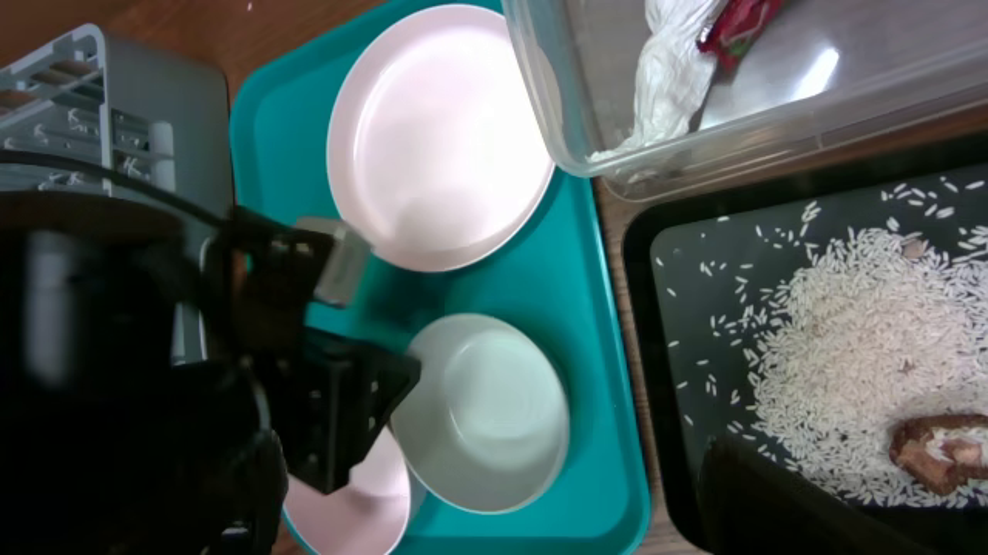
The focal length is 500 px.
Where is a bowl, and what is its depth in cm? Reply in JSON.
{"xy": [482, 417], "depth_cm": 34.2}
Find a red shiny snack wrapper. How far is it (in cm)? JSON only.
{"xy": [738, 31], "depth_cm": 26.2}
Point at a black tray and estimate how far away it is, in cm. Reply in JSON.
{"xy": [945, 529], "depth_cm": 24.5}
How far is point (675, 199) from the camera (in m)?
0.30
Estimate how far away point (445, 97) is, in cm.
36.3
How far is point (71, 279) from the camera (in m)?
0.15
